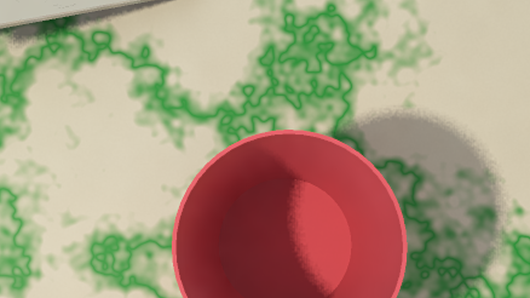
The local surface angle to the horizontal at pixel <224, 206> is 77°.
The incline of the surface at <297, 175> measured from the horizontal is 77°.
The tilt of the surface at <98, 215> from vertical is 90°.
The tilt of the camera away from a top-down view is 4°.
